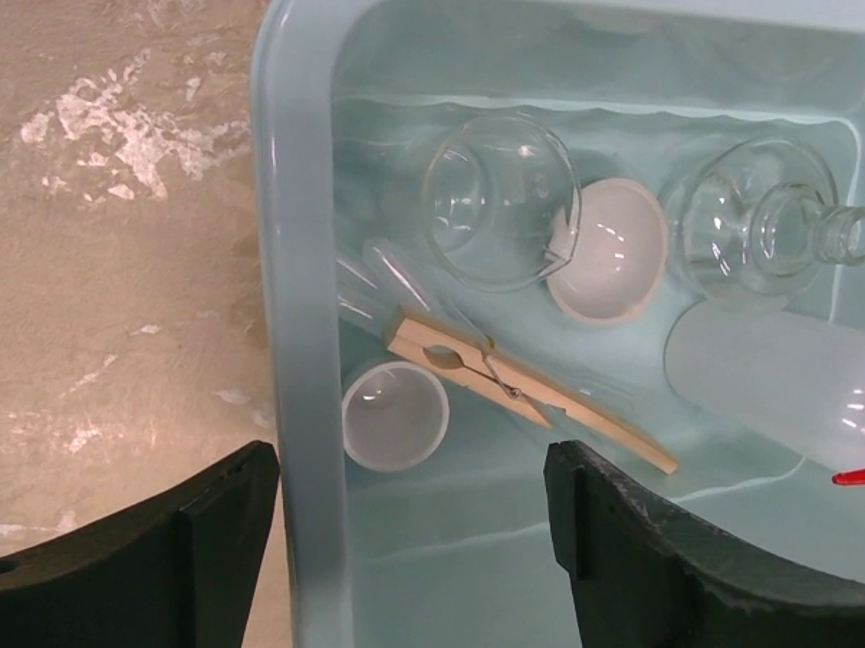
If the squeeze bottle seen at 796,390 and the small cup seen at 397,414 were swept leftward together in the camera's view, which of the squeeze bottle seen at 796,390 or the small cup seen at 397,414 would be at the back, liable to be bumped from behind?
the squeeze bottle
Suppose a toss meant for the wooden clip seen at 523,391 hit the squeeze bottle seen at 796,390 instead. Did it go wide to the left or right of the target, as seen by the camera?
right
